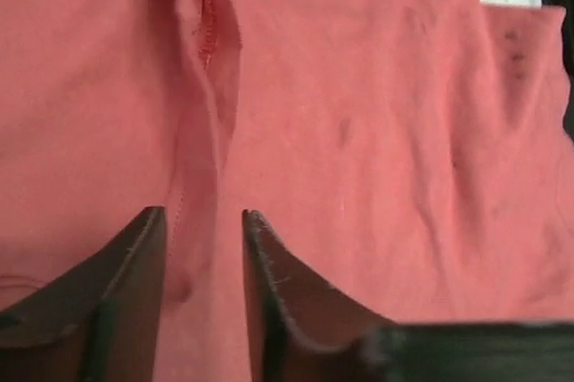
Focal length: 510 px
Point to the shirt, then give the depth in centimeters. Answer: (1, 14), 16.8 cm
